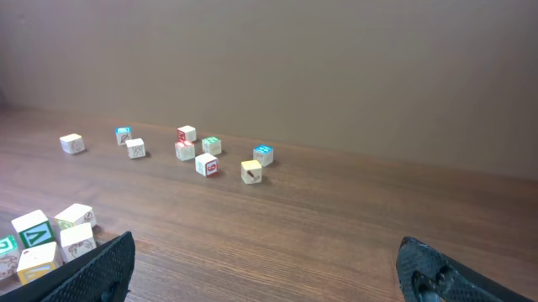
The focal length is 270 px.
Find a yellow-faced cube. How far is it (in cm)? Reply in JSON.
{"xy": [250, 167], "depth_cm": 47.6}
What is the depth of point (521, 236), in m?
0.382
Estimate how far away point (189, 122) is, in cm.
69.9
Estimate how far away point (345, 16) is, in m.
0.509
